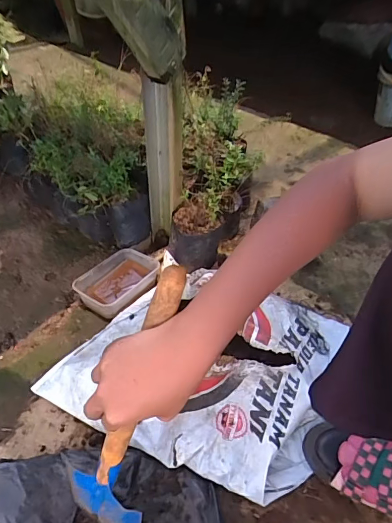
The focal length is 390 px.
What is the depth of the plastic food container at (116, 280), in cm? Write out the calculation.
Edges: (87, 307), (152, 257)
Real size ≈ 17.8 cm
Size in the image = √((152 − 87)² + (307 − 257)²) = 82 px
Depth = focal length × real size / size in the image = 390 × 17.8 / 82 = 84.7 cm
